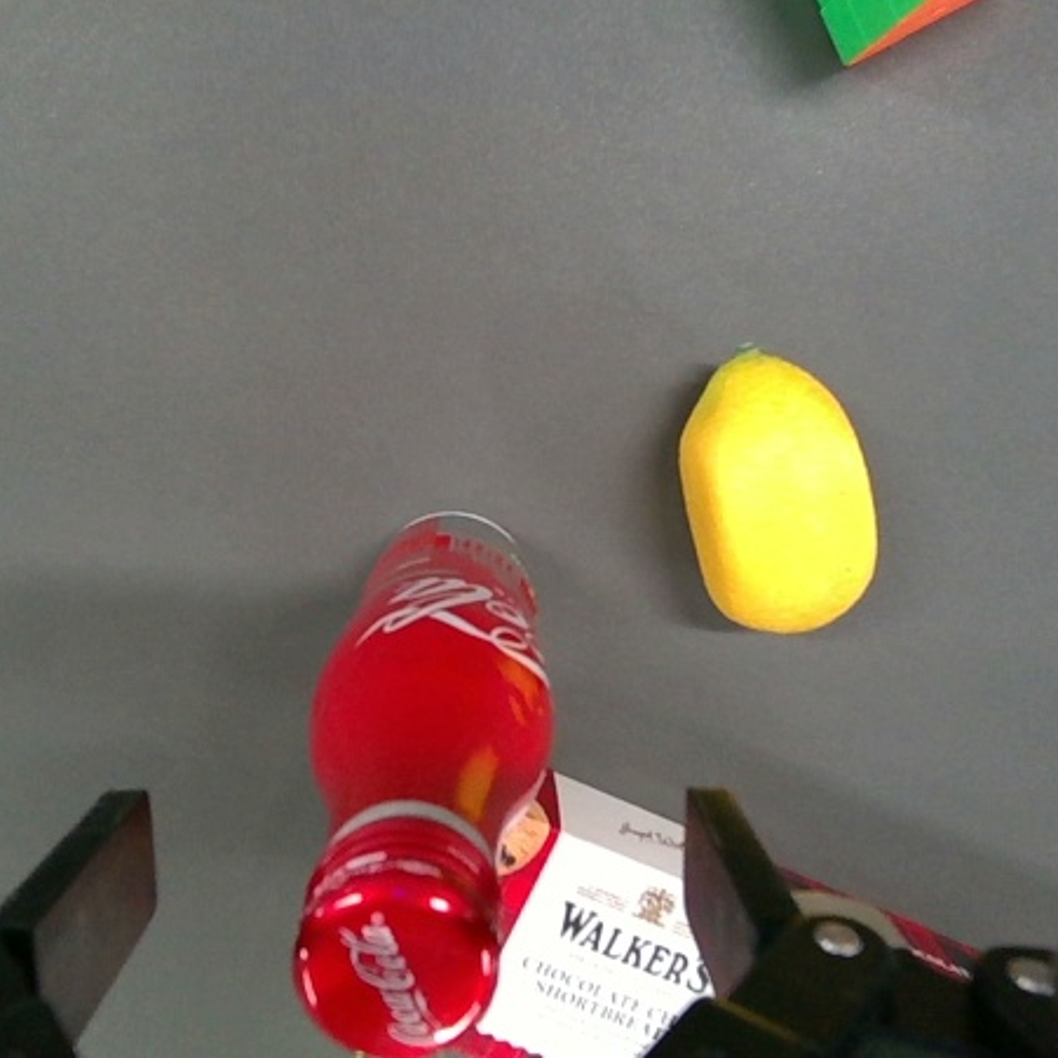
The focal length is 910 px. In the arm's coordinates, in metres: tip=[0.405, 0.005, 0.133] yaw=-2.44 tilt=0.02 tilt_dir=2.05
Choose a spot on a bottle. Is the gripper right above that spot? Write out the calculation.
Bottle: pixel (432, 719)
Going straight down, the gripper lands at: (409, 806)
Offset right in the picture ≈ 0.004 m
Offset up in the picture ≈ 0.016 m
Picture right, in the arm's axes = (cos(yaw), sin(yaw)) = (cos(-2.44), sin(-2.44)) = (-0.764, -0.645)
Picture up, in the arm's axes = (-sin(yaw), cos(yaw)) = (0.645, -0.764)
Move = offset right × picture right + offset up × picture up = 0.004 × (-0.764, -0.645) + 0.016 × (0.645, -0.764) = (0.007, -0.015) m
Target = tip + move = (0.405, 0.005) + (0.007, -0.015) = (0.412, -0.010) m
Length of the move = √(0.007² + (-0.015)²) = 0.017 m
Lined up (within 0.02 m)? 0.017 < 0.02, so yes
